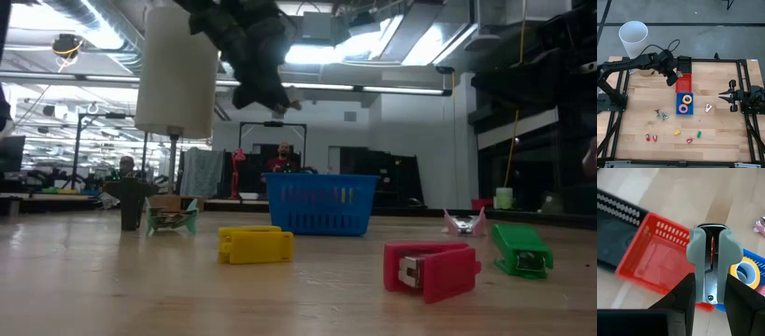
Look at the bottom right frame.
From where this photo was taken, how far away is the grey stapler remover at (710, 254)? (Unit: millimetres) The camera is 98 millimetres from the grey stapler remover at (710, 254).
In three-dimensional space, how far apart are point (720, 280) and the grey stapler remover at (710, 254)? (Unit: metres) Approximately 0.018 metres.
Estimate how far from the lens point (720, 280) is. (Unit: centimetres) 9.4 centimetres.
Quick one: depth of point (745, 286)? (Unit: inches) Roughly 3.1 inches.
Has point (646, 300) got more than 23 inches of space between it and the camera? no
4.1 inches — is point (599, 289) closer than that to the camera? no
